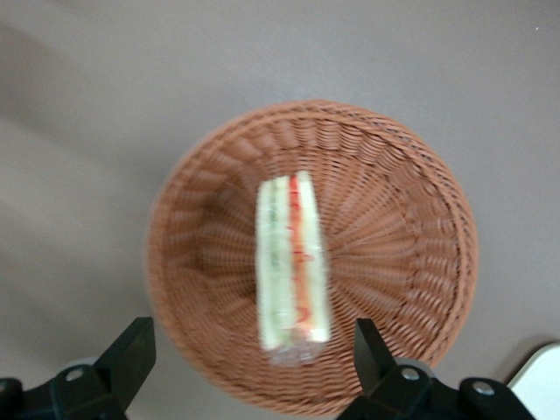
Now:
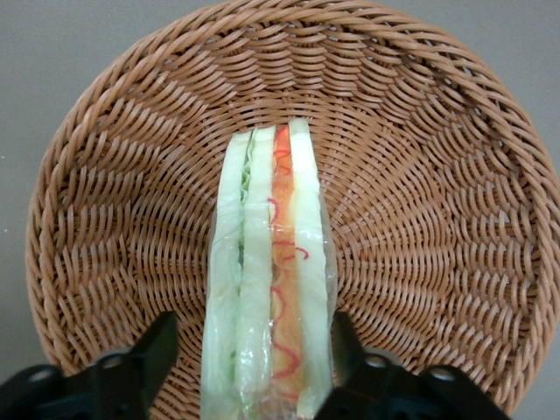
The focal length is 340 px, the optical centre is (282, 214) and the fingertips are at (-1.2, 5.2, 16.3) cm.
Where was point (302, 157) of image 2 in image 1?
[306, 197]
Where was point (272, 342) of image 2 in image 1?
[295, 305]
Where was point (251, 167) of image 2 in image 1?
[276, 206]
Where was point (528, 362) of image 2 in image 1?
[458, 313]
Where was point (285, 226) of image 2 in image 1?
[298, 243]
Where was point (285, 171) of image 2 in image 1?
[296, 207]
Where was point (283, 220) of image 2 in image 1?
[296, 240]
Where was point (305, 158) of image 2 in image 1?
[308, 199]
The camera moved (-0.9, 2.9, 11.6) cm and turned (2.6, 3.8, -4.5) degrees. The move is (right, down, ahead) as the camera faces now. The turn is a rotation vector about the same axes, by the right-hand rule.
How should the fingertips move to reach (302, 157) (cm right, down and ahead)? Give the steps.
Match in image 1: (306, 197)
Lens distortion: small
Corrected for the turn = (306, 197) rotated by (-2.6, -3.8, 4.5) degrees = (284, 214)
Parallax in y = 214 - 157 = 57 px
Pixels from centre = 214 - 214 = 0 px
Depth = (focal length × move down - pixels from centre × move ahead) / parallax = (340 × 2.9 - 0 × 11.6) / 57 = (986 - 0) / 57 = 986 / 57 = 17.3 cm
Right of the camera = (x - centre x) × depth / focal length = (302 - 282) × 17.3 / 340 = 1.0 cm
Down from the camera = (y - centre y) × depth / focal length = (157 - 214) × 17.3 / 340 = -2.9 cm
From the fingertips = (right, down, depth) - fingertips = (1.0, -2.9, 17.3) - (-1.2, 5.2, 16.3) = (2.2, -8.1, 1.0) cm
If I closed now, would that point be between the fingertips? no
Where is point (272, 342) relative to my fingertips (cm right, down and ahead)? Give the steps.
Match in image 1: (295, 305)
Lens distortion: small, but there's too little parallax to triangulate reliably
Depth ≈ 12.2 cm
Right of the camera = (x - centre x) × depth / focal length = (272 - 282) × 12.2 / 340 = -0.4 cm
Down from the camera = (y - centre y) × depth / focal length = (342 - 214) × 12.2 / 340 = 4.6 cm
From the fingertips = (right, down, depth) - fingertips = (-0.4, 4.6, 12.2) - (-1.2, 5.2, 16.3) = (0.8, -0.6, -4.1) cm
If I closed now, would that point be between the fingertips? maybe
